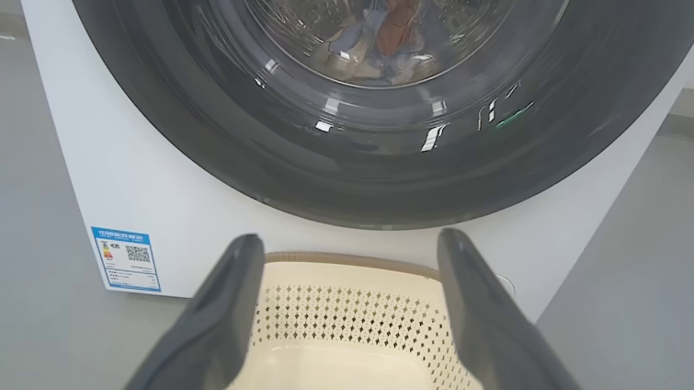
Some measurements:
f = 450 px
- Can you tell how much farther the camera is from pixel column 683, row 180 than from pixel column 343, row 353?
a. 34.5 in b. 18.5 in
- b
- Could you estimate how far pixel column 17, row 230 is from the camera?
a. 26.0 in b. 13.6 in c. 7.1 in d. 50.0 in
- a
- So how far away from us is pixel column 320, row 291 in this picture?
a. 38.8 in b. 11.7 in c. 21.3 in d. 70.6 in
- c
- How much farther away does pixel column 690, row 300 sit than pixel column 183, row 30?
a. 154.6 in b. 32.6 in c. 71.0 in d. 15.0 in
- d
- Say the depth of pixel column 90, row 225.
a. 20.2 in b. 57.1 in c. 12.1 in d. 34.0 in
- a
